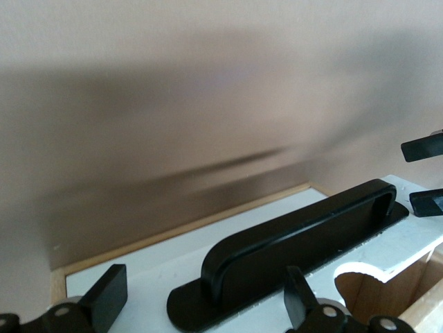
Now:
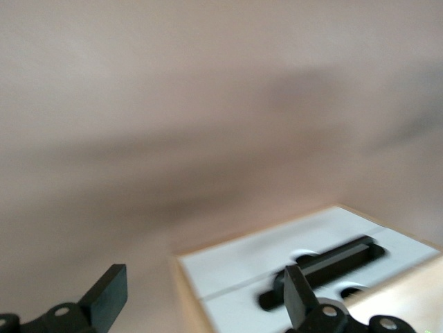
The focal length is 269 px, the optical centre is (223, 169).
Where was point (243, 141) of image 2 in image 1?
[170, 90]
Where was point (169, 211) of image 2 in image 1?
[30, 211]
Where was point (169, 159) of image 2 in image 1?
[14, 117]
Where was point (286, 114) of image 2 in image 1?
[246, 47]
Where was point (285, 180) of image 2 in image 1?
[238, 154]
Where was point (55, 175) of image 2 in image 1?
out of view
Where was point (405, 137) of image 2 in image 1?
[394, 100]
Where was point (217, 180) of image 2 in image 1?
[121, 154]
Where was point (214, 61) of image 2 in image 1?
out of view
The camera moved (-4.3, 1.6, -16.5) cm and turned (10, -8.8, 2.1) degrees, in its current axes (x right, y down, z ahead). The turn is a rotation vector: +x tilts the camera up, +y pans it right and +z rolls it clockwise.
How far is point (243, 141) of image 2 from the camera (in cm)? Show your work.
Match in image 1: (170, 90)
Lens distortion: small
With the camera's turn undone = (170, 90) rotated by (-10, 8.8, -2.1) degrees = (211, 141)
Parallax in x = 211 - 243 = -32 px
Pixels from centre = 211 - 223 = -12 px
Depth = (focal length × move right - pixels from centre × move ahead) / parallax = (269 × (-4.3) - (-12) × (-16.5)) / (-32) = (-1156.7 - 198) / (-32) = -1354.7 / (-32) = 42.3 cm
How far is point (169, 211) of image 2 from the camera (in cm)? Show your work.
Match in image 1: (30, 211)
Lens distortion: small
With the camera's turn undone = (30, 211) rotated by (-10, 8.8, -2.1) degrees = (83, 261)
Parallax in x = 83 - 169 = -86 px
Pixels from centre = 83 - 223 = -140 px
Depth = (focal length × move right - pixels from centre × move ahead) / parallax = (269 × (-4.3) - (-140) × (-16.5)) / (-86) = (-1156.7 - 2310) / (-86) = -3466.7 / (-86) = 40.3 cm
